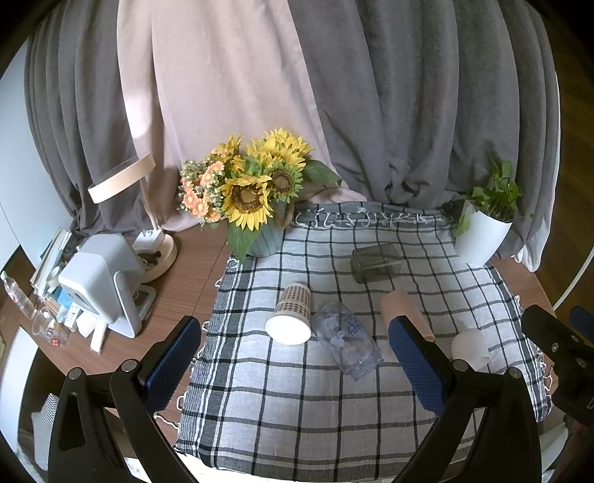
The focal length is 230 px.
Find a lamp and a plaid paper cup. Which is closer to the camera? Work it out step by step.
Lamp: pixel (169, 255), depth ≈ 53.3 cm
Plaid paper cup: pixel (291, 314), depth ≈ 33.7 cm
Comparison: 33.7 < 53.3
Closer to the camera: plaid paper cup
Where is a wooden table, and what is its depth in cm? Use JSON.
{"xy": [178, 290], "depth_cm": 48.3}
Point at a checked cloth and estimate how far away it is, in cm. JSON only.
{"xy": [297, 415], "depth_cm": 27.6}
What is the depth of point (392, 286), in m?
0.45
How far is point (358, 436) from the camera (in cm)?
24.1
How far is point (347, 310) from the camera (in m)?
0.34
